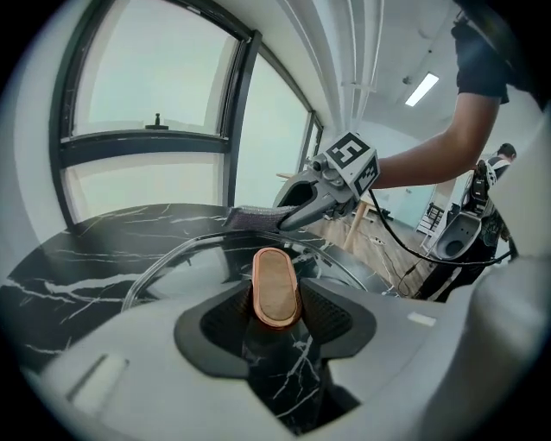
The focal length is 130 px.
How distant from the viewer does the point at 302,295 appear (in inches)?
3.42

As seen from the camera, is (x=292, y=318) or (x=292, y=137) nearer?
(x=292, y=318)

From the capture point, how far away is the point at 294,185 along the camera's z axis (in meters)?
0.229

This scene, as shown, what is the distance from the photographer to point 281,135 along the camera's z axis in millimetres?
1401

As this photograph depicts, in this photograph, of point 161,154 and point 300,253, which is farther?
point 161,154

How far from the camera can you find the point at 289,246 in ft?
0.812

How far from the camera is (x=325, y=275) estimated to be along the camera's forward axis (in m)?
0.194

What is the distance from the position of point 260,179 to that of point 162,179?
98.2 centimetres

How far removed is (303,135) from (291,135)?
1.750 feet

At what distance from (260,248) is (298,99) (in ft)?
6.763

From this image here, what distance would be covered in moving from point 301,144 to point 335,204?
2322mm

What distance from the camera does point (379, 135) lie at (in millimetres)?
2572

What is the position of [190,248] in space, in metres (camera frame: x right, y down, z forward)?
(-0.137, 0.045, 0.188)

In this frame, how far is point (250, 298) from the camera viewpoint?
3.41 inches

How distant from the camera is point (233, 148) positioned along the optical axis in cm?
78.1

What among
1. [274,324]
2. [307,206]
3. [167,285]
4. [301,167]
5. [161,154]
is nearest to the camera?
[274,324]

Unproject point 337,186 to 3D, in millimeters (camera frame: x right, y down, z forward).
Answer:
(95, -51, 186)

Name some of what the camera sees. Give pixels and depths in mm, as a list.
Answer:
- knob [275, 288]: 91 mm
